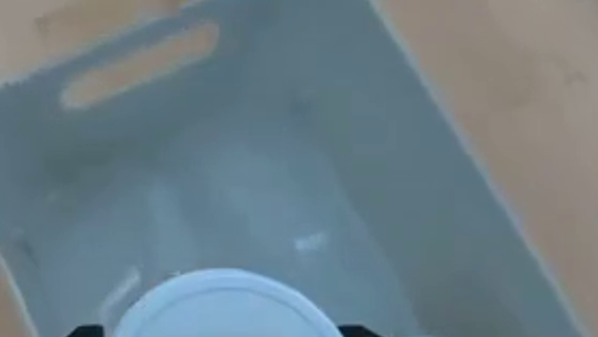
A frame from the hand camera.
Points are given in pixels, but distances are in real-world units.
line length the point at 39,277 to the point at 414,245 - 14.2 cm
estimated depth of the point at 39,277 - 25.1 cm
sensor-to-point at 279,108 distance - 29.4 cm
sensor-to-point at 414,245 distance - 27.1 cm
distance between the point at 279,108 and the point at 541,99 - 11.2 cm
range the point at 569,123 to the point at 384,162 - 10.4 cm
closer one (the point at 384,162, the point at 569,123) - The point at 384,162
